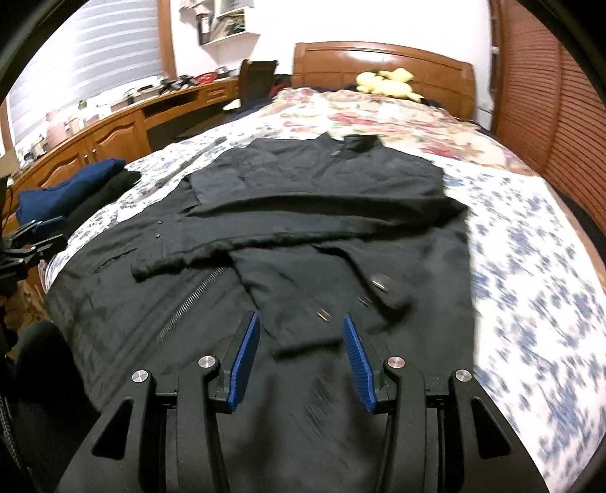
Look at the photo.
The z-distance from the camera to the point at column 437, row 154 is 0.506 metres.
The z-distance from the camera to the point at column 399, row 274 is 0.190 metres.
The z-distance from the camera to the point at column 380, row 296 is 0.174 metres.
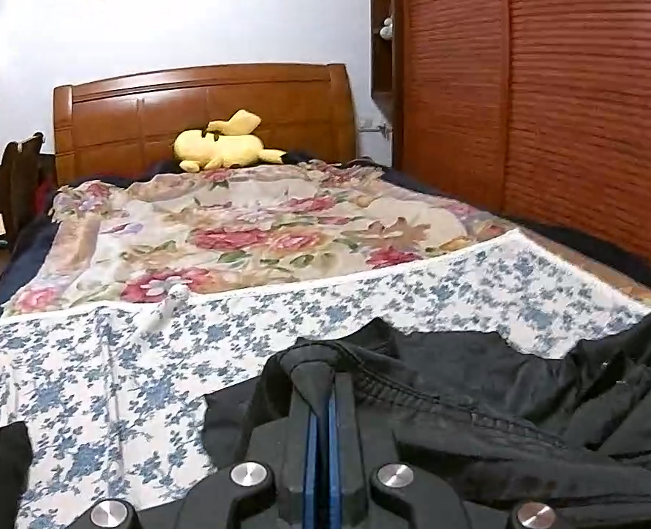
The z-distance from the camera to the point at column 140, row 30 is 1.715 metres.
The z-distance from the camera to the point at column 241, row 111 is 1.821 metres.
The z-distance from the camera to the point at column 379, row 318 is 0.736 metres.
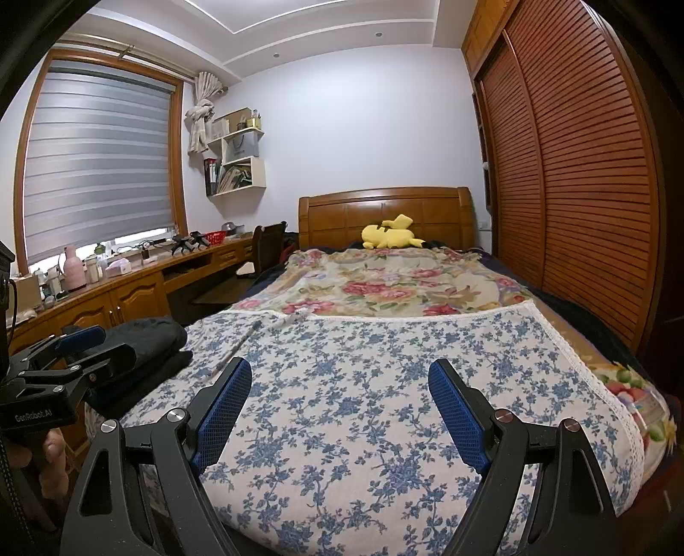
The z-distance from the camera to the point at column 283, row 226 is 1.804 metres.
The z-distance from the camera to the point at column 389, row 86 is 1.691 metres.
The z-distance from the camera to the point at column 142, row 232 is 1.454 metres.
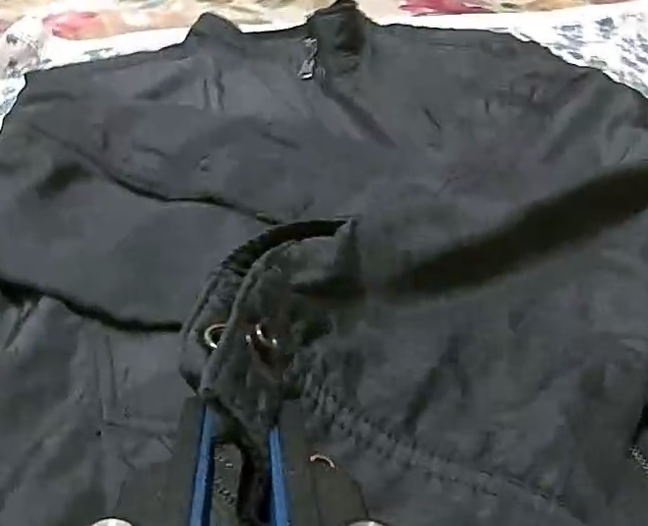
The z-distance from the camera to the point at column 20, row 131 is 0.316 metres.
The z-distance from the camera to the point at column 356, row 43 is 0.485 metres.
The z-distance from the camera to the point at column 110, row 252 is 0.255 metres.
